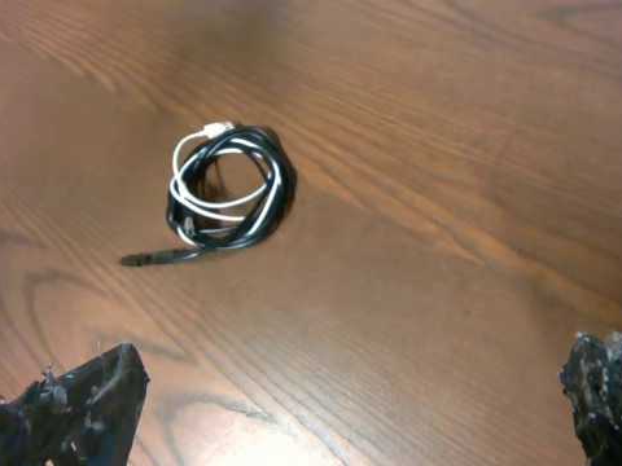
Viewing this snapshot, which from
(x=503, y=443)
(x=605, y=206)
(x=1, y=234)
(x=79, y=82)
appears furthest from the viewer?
(x=79, y=82)

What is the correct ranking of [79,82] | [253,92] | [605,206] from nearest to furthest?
[605,206] < [253,92] < [79,82]

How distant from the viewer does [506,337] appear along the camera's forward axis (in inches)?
11.37

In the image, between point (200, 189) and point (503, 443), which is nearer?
point (503, 443)

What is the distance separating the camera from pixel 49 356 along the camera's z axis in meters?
0.407

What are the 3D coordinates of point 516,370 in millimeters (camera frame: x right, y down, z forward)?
(142, 96, 280)

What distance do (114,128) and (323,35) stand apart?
252 mm

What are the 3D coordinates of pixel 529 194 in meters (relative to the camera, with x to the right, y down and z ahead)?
(0.172, -0.030, 0.317)

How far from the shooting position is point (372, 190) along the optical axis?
36.0cm

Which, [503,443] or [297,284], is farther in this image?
[297,284]

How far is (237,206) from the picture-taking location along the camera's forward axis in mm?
398

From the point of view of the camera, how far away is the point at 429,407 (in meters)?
0.290

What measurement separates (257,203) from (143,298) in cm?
13.8

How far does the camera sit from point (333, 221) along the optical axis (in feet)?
1.186

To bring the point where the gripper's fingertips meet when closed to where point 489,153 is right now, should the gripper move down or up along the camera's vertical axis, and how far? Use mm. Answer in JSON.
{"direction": "up", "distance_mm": 101}

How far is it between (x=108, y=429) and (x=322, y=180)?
1.013 feet

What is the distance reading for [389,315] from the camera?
1.051ft

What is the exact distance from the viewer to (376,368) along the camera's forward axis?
1.018 feet

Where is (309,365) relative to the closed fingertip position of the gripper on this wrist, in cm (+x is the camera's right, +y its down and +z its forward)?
(-0.9, 6.8, 23.3)

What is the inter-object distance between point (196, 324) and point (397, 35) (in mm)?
332

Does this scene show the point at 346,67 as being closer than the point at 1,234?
Yes

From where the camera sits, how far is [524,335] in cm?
28.5

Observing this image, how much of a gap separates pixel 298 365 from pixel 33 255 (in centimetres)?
31.5

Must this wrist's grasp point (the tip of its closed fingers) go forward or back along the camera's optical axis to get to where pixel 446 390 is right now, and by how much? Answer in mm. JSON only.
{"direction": "forward", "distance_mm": 195}

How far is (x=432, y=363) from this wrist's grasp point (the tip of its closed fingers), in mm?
228

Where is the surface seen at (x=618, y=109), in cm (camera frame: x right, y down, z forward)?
(24.8, -10.0, 31.7)

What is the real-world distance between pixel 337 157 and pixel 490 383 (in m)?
0.224
